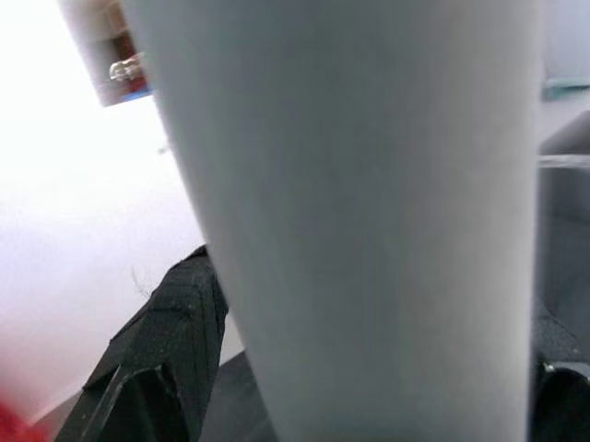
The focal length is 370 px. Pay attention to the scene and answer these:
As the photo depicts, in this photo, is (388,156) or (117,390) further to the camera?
(117,390)

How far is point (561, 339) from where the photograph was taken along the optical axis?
6.7 cm

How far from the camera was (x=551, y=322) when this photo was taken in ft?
0.239

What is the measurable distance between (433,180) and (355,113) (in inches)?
0.43

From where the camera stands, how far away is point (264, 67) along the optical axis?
0.033m

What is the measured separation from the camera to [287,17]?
32mm

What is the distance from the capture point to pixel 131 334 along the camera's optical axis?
6.6 cm

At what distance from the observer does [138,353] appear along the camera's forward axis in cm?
6.2

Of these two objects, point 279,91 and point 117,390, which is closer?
point 279,91

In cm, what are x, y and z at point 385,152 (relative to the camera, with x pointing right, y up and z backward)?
(0.8, 0.6, -3.4)

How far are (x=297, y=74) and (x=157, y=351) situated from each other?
5.1 cm

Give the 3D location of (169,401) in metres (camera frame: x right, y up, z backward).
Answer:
(-0.021, -0.031, -0.062)

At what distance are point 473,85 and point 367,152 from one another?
2.3 centimetres

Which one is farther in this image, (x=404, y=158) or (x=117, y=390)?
(x=117, y=390)

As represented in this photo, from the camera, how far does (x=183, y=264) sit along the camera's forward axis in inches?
3.44

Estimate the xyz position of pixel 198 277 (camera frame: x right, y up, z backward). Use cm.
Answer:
(-2.0, -1.3, -7.7)

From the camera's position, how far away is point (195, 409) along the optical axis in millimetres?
68

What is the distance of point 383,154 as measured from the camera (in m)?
0.034

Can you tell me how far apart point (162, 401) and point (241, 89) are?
0.053m

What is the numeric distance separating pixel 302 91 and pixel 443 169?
0.63 inches
